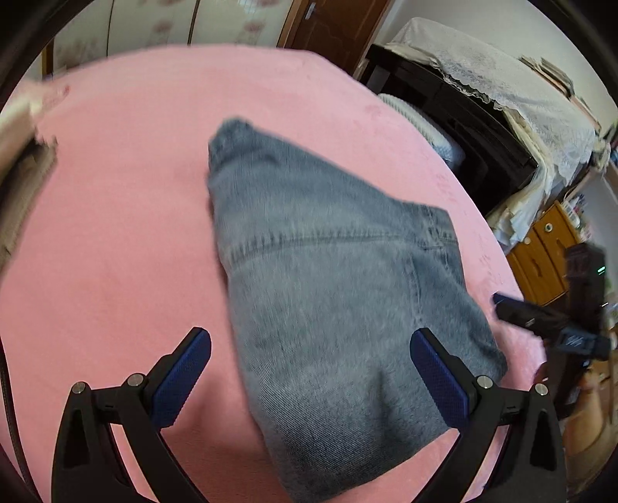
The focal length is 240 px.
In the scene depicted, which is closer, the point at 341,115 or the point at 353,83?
the point at 341,115

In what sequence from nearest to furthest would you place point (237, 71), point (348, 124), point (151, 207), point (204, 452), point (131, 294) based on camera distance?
point (204, 452), point (131, 294), point (151, 207), point (348, 124), point (237, 71)

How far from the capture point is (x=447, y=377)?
0.071 metres

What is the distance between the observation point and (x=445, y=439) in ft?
0.601

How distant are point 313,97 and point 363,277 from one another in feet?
1.920

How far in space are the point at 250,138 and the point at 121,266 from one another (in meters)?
0.199

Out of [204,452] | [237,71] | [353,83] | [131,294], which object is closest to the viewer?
[204,452]

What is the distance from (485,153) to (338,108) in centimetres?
89.3

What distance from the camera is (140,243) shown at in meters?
0.211

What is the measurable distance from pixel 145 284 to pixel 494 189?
53.26 inches

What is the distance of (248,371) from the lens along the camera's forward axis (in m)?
0.149

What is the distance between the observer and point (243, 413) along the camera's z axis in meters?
0.159

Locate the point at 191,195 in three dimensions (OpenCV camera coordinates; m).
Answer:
(-0.144, -0.082, 0.263)

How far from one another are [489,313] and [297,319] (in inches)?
13.60

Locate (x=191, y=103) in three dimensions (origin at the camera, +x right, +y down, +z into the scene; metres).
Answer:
(-0.264, -0.364, 0.407)

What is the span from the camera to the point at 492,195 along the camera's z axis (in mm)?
901

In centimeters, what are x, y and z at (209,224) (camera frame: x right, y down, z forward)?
(-10.9, -4.2, 24.9)

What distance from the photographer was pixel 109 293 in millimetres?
175

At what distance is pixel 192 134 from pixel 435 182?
502 mm

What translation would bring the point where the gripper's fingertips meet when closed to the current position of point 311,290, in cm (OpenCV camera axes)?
(0.3, -1.4, 4.2)

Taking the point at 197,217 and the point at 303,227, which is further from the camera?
the point at 197,217

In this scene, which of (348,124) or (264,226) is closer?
(264,226)

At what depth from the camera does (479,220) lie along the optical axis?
0.443m

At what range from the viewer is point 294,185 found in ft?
0.717

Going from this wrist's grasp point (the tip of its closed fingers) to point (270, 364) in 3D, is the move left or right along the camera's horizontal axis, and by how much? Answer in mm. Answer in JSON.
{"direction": "left", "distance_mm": 24}

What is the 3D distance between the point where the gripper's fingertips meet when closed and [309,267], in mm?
59

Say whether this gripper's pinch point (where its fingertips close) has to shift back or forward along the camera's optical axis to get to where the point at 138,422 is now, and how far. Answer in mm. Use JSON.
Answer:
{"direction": "back", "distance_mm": 87}
